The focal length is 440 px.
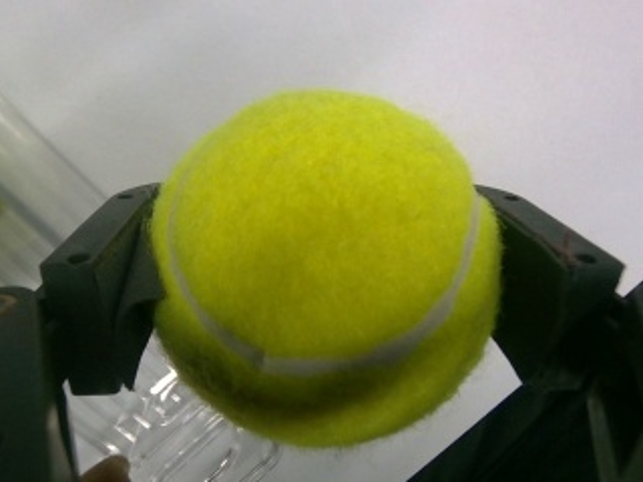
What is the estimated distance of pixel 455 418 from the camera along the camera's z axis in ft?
0.81

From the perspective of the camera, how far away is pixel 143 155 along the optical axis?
0.603 ft

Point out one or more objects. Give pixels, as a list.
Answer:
- clear container wall [17, 171]

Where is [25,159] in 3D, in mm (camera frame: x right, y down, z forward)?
(-124, -34, 174)

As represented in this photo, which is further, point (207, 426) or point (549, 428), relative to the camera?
point (549, 428)

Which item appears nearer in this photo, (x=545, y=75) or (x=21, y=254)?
(x=21, y=254)

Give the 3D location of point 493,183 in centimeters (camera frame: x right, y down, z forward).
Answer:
(8.5, -2.8, 22.3)

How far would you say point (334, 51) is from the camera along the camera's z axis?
0.19 metres

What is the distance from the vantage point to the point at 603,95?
225 mm

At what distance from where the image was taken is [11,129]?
0.17m

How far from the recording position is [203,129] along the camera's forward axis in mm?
187

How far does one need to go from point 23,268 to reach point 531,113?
0.810ft

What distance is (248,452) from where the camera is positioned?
226 millimetres

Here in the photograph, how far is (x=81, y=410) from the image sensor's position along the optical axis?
201 millimetres

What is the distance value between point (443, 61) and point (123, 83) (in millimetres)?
142

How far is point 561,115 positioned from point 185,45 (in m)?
0.18

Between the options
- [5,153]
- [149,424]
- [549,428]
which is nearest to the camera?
[5,153]

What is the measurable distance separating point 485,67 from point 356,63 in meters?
0.06
